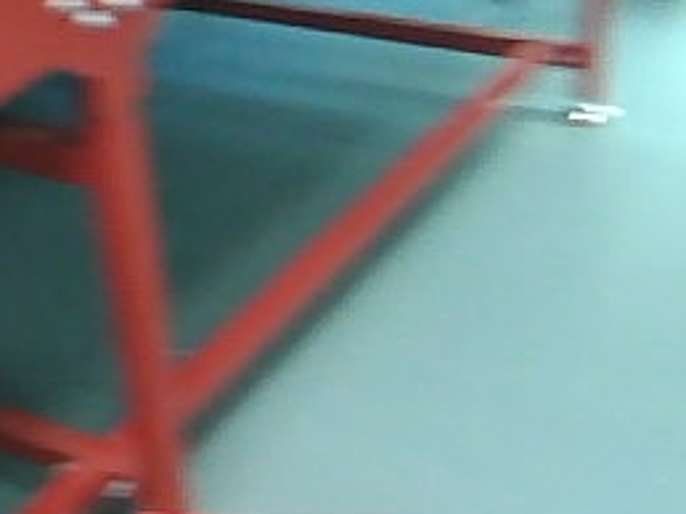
Seen from the camera, the surface at <443, 194> lies at a depth of 227 centimeters.
The surface at <226, 494> sits 162 centimeters from the camera.
The photo places the surface at <520, 393> at a depth of 177 centimeters.
As the crow flies, the surface at <139, 446> to the surface at <226, 494> is 20 centimeters.
The depth at the surface at <139, 446> is 145 centimeters.
The camera sees the surface at <480, 343> at a depth of 188 centimeters.
The z-distance from the camera to the surface at <425, 472> is 163 centimeters.
distance from the surface at <480, 343> to the surface at <443, 194> is roughly 46 centimeters
